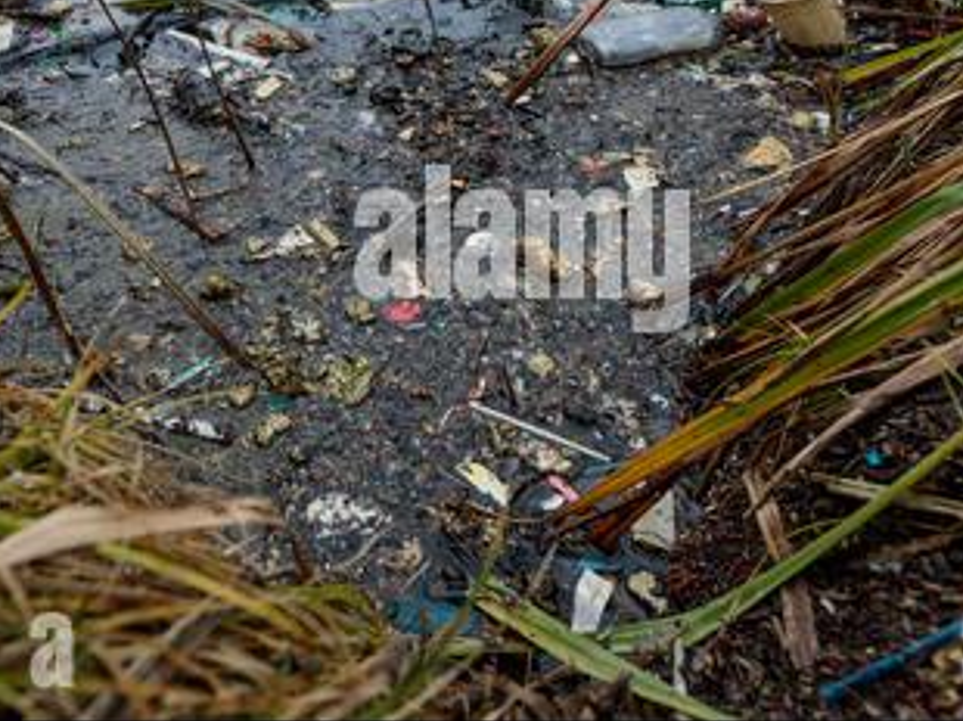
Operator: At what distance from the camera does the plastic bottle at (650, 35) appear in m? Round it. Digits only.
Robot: 1.6
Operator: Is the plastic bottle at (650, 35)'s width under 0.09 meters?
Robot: yes
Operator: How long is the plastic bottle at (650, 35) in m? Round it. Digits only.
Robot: 0.2
